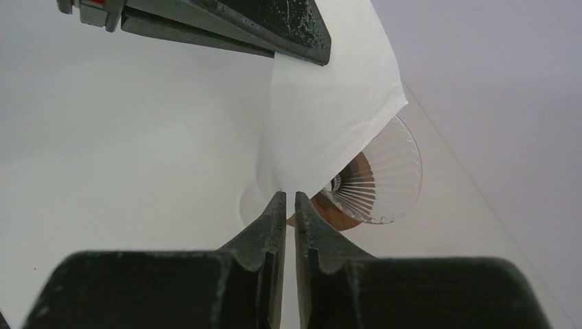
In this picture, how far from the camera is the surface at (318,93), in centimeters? 14.8 cm
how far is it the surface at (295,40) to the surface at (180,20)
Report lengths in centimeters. 4.4 cm
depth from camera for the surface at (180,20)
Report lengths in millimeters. 96 mm
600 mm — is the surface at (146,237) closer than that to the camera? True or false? True
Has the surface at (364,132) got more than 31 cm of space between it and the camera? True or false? False
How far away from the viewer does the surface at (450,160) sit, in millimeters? 629 mm
